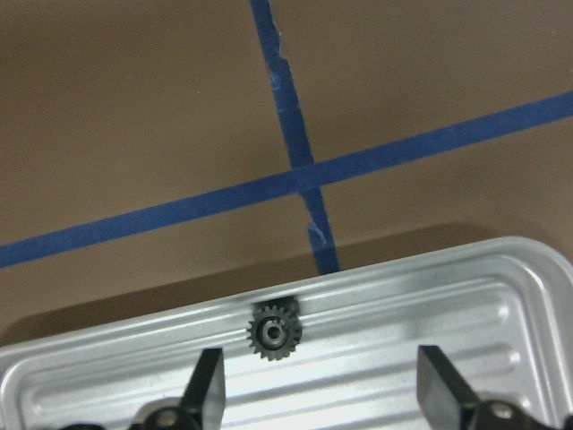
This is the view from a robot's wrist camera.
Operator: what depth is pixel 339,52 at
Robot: Roughly 18.0 centimetres.
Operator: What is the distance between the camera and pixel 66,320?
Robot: Depth: 18.6 centimetres.
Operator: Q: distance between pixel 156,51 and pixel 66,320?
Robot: Somewhere around 12.7 centimetres.
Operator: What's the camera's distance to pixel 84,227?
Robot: Depth: 18.6 centimetres.
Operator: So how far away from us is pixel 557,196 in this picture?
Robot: 17.2 centimetres from the camera.
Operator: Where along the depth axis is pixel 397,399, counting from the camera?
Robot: Close to 17.4 centimetres.
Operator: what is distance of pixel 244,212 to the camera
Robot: Estimated at 18.1 centimetres.
